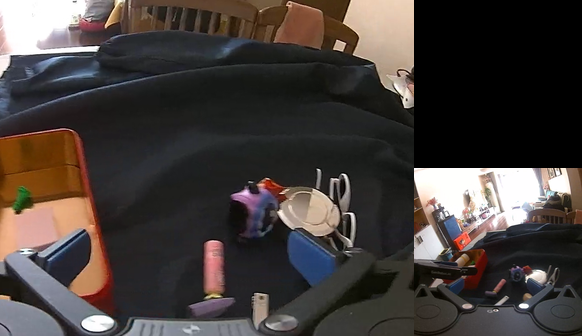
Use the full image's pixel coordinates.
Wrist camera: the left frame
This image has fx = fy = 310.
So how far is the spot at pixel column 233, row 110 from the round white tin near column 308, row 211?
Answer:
19.9 centimeters.
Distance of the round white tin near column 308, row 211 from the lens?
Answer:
33.0 centimeters.
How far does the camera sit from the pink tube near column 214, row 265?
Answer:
27.8 centimeters.
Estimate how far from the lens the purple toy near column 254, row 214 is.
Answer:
29.0 centimeters.
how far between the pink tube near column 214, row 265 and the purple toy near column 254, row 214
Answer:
6.0 centimeters.
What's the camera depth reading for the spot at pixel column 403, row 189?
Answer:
42.0 centimeters.
